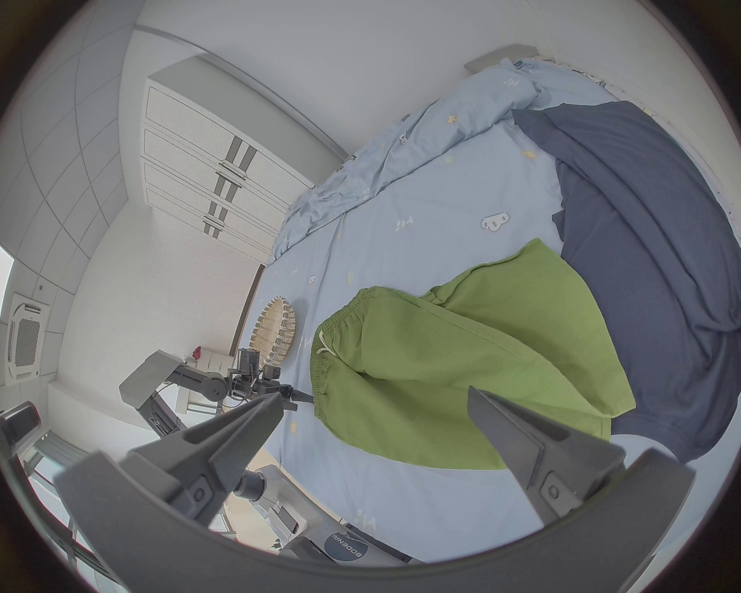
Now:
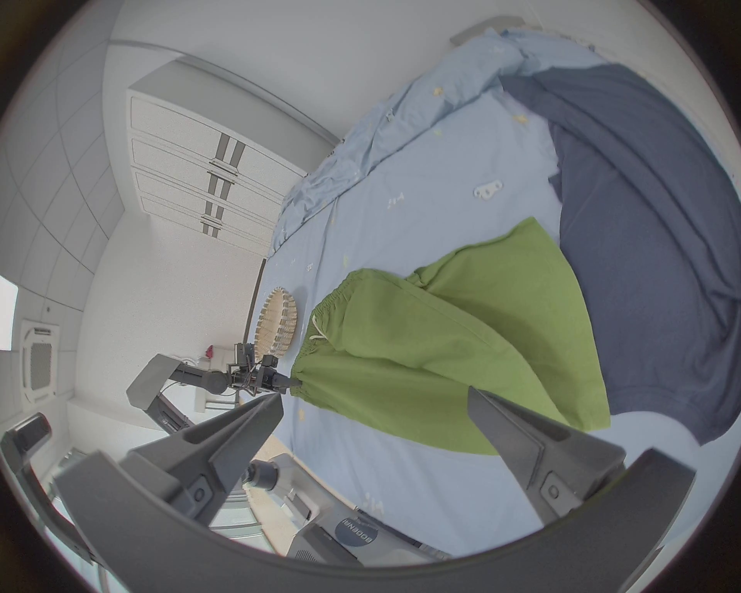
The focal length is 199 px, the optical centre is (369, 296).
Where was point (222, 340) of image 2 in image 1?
[211, 343]
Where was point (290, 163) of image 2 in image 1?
[299, 174]
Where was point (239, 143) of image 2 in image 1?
[250, 147]
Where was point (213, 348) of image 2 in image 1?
[201, 349]
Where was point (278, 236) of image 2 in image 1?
[280, 245]
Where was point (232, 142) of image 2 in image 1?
[244, 146]
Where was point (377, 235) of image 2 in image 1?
[384, 255]
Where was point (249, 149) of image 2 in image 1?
[260, 155]
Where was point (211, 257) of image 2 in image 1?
[209, 258]
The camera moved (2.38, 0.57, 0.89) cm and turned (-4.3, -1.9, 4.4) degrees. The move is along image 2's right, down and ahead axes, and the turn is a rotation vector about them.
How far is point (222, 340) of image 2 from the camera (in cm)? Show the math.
Same point in image 1: (211, 343)
Lens distortion: too large to triangulate
Depth ≈ 261.8 cm
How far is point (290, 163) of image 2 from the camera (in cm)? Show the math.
Same point in image 1: (299, 174)
Lens distortion: too large to triangulate
Depth ≈ 113.6 cm
